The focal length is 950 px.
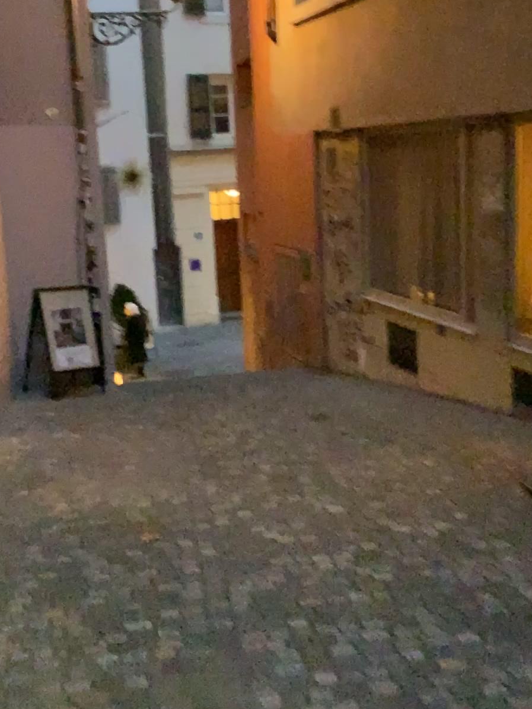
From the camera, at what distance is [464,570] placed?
3.91 m

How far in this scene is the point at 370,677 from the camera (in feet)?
10.1

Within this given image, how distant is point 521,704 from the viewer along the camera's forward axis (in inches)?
115

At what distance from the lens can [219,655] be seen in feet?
10.6

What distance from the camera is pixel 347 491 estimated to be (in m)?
4.98

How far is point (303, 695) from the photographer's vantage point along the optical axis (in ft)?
9.66
